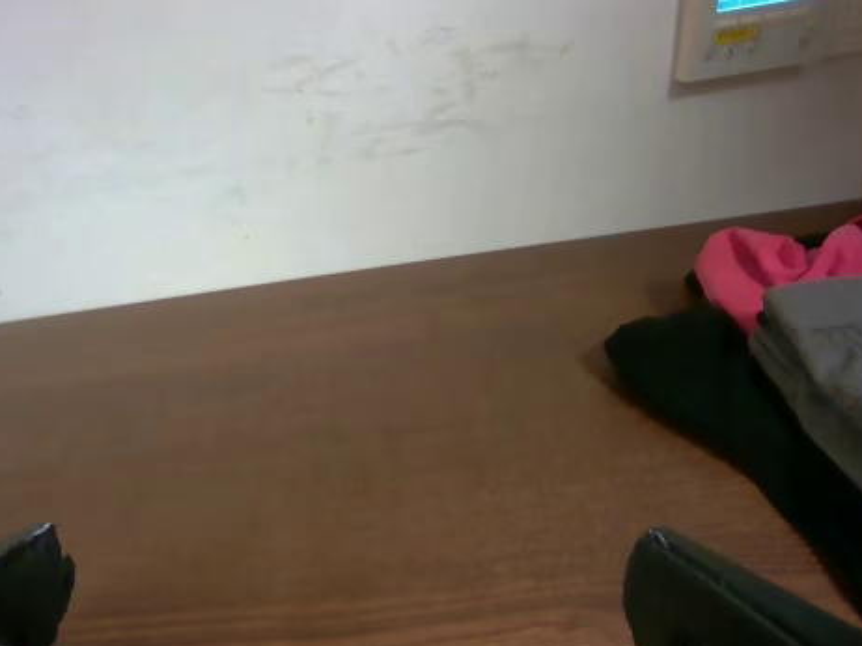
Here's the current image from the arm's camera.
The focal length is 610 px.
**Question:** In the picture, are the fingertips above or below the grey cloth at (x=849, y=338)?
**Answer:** below

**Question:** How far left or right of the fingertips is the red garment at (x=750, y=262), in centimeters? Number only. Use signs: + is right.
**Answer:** 28.2

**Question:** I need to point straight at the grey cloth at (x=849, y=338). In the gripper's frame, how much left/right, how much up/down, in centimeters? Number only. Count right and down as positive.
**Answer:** 25.8, 5.9

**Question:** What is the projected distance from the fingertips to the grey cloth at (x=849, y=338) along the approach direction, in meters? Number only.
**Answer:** 0.209

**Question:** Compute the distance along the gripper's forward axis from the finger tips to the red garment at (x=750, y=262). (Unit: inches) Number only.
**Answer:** 13.2

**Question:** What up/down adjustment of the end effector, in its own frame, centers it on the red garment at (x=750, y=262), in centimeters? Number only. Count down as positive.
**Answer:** 5.8

